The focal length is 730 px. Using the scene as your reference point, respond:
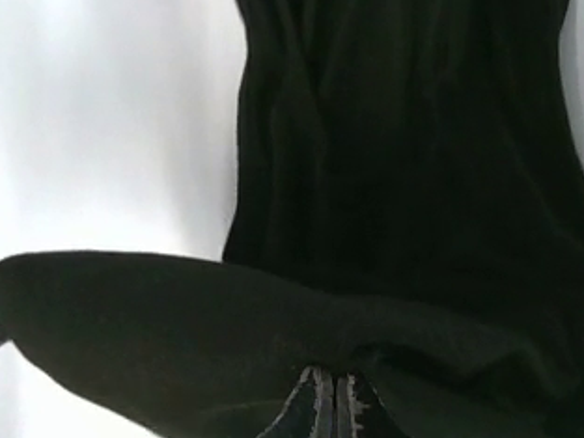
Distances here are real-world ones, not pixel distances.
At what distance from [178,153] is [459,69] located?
0.558 ft

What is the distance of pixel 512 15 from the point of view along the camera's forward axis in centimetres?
27.8

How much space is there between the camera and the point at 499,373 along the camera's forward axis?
0.932ft

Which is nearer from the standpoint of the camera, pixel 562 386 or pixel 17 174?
pixel 562 386

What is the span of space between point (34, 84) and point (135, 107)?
0.275 feet

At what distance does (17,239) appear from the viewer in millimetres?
497

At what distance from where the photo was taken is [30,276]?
0.278 m

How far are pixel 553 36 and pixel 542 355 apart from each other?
0.121 m

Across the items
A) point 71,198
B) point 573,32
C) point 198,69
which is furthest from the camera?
point 71,198

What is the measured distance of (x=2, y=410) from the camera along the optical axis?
57.2 cm

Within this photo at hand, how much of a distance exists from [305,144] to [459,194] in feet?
0.247

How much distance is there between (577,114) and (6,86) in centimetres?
34.5

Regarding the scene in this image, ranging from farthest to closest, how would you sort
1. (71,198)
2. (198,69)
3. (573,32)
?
1. (71,198)
2. (198,69)
3. (573,32)

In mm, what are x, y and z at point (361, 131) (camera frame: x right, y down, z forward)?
(29, -37, 316)

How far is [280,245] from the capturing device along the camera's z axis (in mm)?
348

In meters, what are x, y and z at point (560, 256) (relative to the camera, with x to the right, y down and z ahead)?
(0.104, 0.014, 0.281)

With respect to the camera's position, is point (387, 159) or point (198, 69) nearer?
point (387, 159)

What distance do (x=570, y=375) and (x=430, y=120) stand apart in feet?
0.381

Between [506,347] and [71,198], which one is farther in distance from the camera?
[71,198]

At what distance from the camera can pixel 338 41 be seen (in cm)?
31.4

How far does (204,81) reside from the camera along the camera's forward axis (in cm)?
37.8

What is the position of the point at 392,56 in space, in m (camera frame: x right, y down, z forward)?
(0.041, -0.065, 0.301)

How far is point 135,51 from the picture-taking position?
40.0 cm
